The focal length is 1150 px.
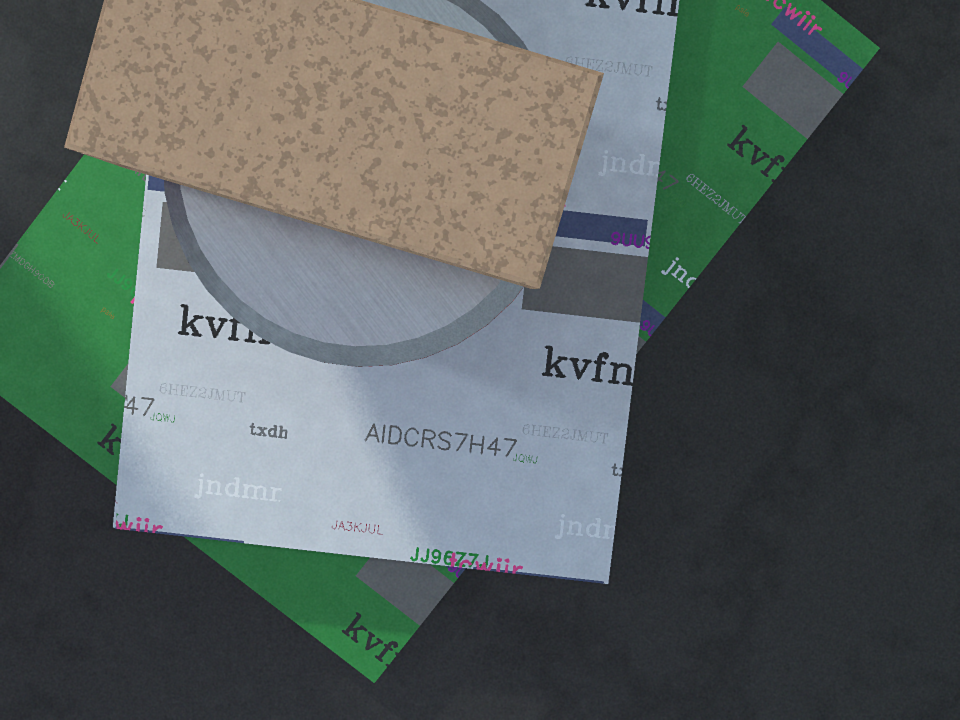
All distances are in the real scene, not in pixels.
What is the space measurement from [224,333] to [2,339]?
0.069 m

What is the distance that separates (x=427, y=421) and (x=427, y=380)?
11 mm

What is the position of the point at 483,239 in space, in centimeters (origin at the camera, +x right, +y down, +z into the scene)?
(0.1, -1.9, 17.6)

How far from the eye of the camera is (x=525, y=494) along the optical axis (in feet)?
1.054

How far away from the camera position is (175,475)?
32.1 cm

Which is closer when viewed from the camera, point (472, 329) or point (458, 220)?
point (458, 220)

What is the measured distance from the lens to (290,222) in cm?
20.7

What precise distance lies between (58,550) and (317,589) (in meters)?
0.081

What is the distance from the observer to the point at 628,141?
0.315 m

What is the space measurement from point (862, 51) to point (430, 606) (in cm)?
20.3

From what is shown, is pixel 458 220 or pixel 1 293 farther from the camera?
pixel 1 293

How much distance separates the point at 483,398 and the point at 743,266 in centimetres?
8.9

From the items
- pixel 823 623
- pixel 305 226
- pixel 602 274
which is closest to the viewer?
pixel 305 226

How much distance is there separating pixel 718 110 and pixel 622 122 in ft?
0.107

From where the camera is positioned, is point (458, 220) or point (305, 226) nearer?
point (458, 220)

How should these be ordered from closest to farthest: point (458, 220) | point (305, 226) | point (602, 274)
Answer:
point (458, 220)
point (305, 226)
point (602, 274)

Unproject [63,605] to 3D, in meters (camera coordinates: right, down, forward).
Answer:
(-0.126, 0.074, 0.347)

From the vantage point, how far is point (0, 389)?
33.3 centimetres

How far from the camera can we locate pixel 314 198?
0.576ft

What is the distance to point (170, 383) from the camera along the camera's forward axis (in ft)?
1.048

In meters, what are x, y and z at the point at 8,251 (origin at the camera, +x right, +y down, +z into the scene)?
(-0.140, -0.032, 0.341)

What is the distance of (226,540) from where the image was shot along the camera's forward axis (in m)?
0.322

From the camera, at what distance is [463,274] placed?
0.208 m
